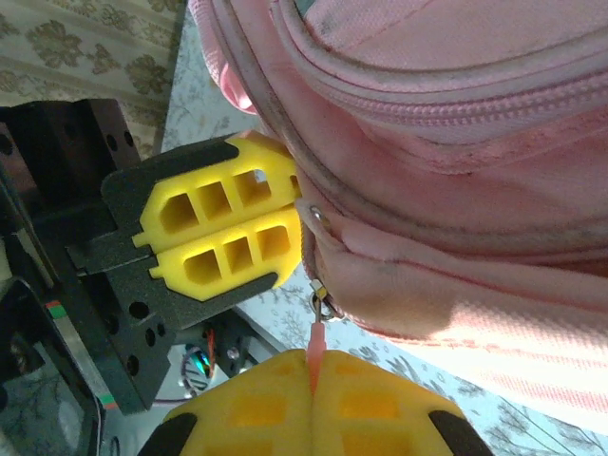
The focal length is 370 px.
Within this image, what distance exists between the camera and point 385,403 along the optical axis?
0.228 ft

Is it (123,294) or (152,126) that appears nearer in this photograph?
(123,294)

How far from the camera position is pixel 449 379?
259 mm

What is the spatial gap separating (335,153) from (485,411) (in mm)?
226

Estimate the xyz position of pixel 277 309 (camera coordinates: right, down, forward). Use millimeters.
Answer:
(-31, 87, 396)

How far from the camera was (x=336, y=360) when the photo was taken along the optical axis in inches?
3.26

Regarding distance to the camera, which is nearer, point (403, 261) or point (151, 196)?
point (403, 261)

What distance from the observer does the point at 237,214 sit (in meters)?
0.11

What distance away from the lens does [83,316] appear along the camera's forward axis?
11.0cm

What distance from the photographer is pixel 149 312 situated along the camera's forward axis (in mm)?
118

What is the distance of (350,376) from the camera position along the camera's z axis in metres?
0.08

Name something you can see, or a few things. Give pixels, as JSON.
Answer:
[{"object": "backpack", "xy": [446, 142]}, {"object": "thin pink zip pull tag", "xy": [313, 344]}]

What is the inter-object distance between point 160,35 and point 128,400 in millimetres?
691

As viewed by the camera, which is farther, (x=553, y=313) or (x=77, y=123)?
(x=77, y=123)

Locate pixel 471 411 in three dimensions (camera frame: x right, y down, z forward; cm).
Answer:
(11.1, 12.4, 24.7)

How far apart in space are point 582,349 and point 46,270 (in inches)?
5.18

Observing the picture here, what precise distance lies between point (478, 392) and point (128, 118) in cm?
67.0

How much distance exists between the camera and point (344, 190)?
100 mm
